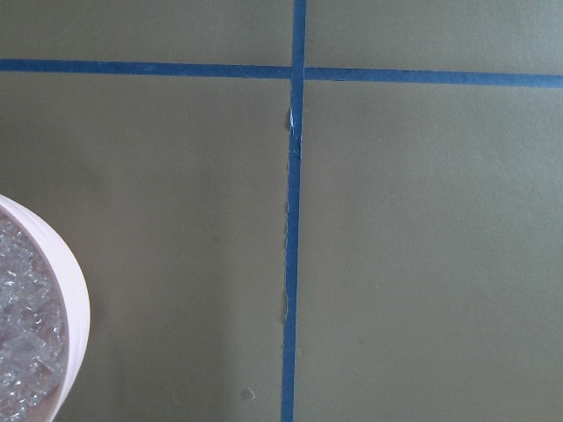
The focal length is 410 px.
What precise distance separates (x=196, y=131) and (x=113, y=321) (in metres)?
0.17

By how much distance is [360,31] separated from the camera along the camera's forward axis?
332 mm

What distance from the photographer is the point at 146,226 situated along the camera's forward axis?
0.33 meters

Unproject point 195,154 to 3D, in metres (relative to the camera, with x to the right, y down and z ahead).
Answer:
(-0.071, -0.045, 0.333)

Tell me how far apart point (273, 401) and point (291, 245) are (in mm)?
131

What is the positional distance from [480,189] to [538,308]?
112mm

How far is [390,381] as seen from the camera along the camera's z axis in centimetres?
34.0

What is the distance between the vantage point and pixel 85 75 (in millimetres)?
331

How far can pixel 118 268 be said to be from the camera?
0.33 meters

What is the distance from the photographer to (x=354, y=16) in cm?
33.2

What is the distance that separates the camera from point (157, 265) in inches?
13.19

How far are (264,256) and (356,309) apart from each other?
8.9cm

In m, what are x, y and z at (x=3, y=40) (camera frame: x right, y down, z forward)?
(-0.227, -0.138, 0.330)

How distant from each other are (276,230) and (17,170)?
218 millimetres

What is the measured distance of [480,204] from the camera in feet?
1.11

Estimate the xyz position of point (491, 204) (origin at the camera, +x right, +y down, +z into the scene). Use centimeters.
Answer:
(17.3, -0.4, 33.7)

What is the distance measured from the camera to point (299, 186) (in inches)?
13.18

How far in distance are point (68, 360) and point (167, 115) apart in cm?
19.3
